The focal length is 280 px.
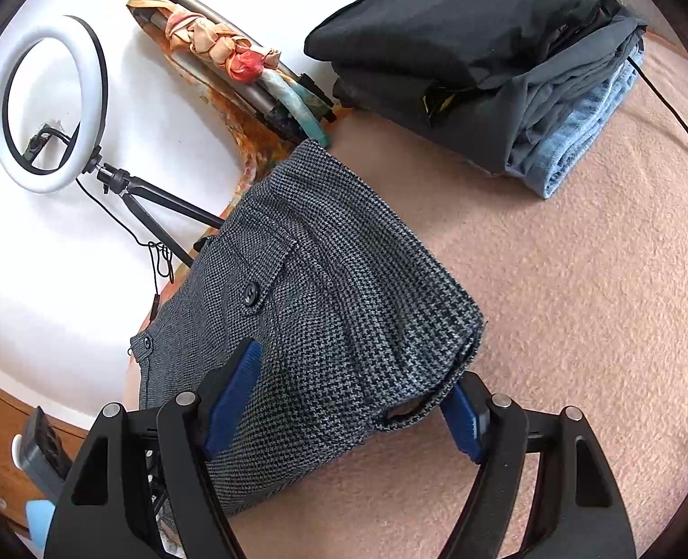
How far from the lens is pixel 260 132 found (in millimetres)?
308

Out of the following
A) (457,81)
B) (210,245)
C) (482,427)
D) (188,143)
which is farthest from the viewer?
(188,143)

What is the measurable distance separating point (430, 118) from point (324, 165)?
0.226 ft

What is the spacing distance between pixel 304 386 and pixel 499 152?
0.132m

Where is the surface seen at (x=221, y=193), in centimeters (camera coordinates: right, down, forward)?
(-19.3, -13.6, 39.2)

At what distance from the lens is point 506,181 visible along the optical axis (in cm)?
12.7

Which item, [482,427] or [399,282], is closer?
[482,427]

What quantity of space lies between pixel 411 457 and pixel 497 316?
0.238 ft

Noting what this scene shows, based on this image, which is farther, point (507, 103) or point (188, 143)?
point (188, 143)

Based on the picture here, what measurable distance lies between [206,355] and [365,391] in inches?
6.56

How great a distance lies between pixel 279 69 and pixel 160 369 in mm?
371

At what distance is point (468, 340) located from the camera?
8.4 cm

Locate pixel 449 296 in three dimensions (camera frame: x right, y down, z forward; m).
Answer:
(0.037, 0.006, 0.091)

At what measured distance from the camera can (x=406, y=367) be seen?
8.9cm

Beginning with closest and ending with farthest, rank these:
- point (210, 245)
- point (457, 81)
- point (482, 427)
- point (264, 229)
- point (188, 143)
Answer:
1. point (482, 427)
2. point (457, 81)
3. point (264, 229)
4. point (210, 245)
5. point (188, 143)

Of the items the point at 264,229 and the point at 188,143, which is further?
the point at 188,143

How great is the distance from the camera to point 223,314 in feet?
0.662

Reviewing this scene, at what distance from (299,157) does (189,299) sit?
0.183 meters

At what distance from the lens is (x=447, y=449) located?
94 millimetres

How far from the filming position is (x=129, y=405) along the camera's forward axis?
0.396m

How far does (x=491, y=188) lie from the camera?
13.2cm

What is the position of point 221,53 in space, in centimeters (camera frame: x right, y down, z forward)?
(-11.4, -21.2, 17.6)

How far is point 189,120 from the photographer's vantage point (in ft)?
0.960
